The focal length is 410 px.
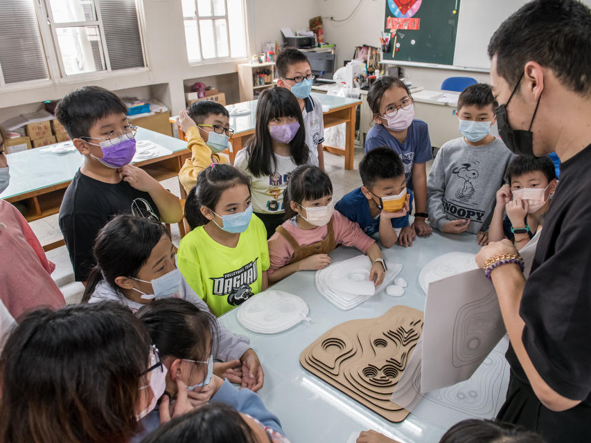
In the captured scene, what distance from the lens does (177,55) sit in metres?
5.70

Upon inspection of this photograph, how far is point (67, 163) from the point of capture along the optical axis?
2.94 meters

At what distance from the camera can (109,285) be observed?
4.09 feet

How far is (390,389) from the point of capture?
3.39 feet

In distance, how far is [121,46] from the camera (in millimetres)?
5257

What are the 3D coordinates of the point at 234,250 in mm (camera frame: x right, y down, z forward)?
(-226, 107, 1527)

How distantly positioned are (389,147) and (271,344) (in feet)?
3.89

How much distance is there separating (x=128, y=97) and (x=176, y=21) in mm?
1202

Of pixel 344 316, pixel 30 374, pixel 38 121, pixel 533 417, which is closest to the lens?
pixel 30 374

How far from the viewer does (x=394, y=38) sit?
599 cm

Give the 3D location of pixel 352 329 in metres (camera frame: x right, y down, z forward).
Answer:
(0.17, 0.33, 1.25)

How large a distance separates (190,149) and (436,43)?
4610 mm

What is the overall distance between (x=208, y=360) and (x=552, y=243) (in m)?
0.77

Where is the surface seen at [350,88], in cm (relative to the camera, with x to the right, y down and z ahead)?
(70, -168, 512)

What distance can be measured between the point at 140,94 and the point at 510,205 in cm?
541

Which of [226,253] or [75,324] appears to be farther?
[226,253]

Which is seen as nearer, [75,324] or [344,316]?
[75,324]

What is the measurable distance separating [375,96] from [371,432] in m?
1.62

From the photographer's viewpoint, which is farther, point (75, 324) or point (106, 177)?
point (106, 177)

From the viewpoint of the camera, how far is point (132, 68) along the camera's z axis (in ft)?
17.7

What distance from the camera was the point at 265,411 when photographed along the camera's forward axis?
94 cm

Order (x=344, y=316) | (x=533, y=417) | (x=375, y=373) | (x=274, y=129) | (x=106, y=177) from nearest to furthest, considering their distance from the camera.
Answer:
(x=533, y=417) < (x=375, y=373) < (x=344, y=316) < (x=106, y=177) < (x=274, y=129)

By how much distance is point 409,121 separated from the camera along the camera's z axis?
2052 millimetres
